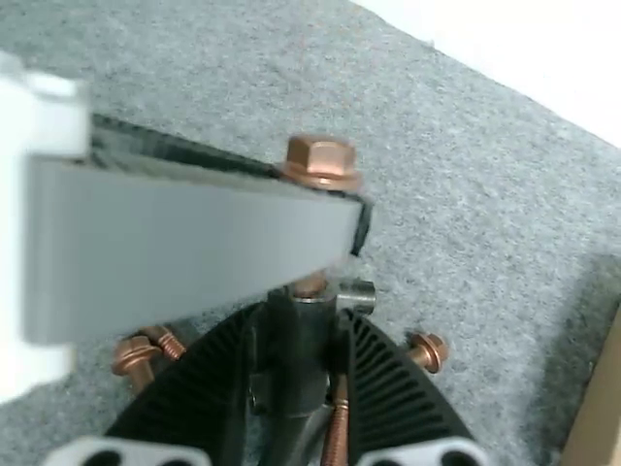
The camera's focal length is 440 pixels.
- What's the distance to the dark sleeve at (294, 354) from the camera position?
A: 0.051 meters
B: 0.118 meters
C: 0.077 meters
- B
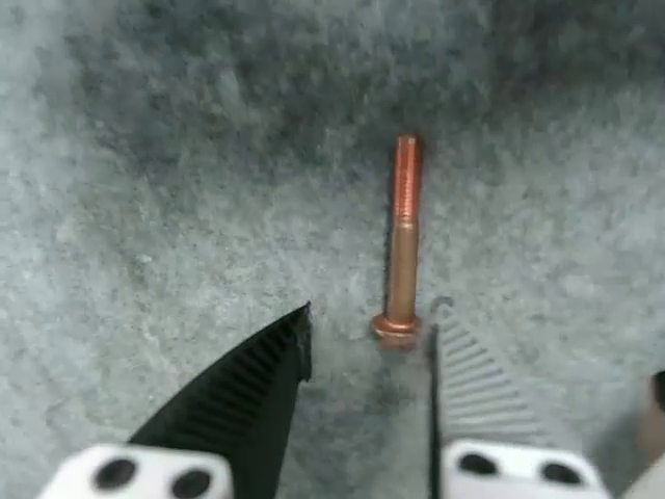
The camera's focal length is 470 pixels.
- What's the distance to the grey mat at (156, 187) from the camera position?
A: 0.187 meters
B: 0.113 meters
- A
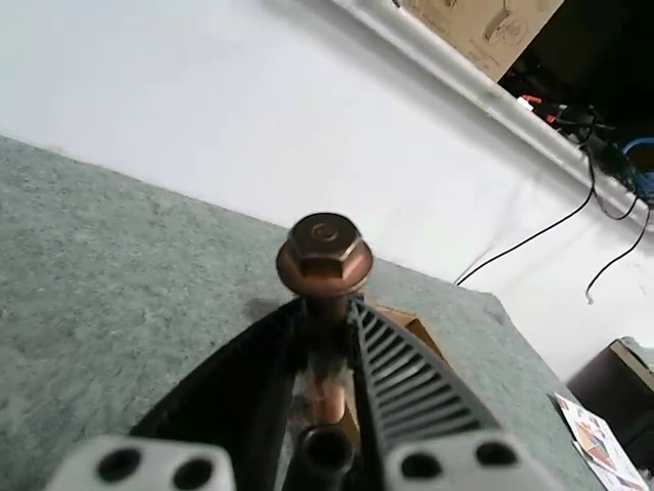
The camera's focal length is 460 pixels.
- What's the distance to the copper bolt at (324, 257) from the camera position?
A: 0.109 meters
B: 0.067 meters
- A
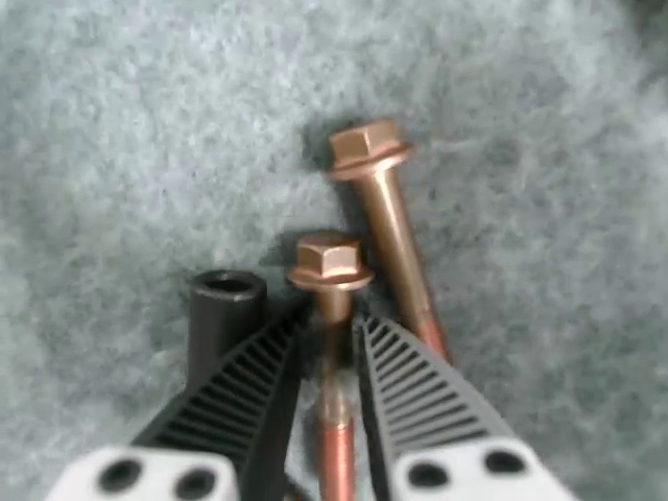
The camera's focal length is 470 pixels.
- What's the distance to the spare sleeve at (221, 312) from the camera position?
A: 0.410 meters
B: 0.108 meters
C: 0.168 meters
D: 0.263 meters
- B
